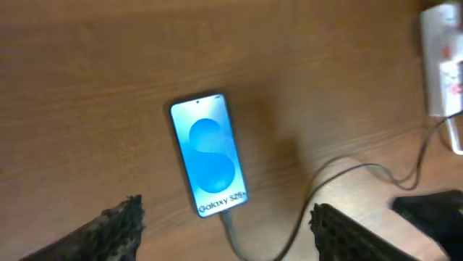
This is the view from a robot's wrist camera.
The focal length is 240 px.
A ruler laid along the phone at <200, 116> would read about 15.7 cm.
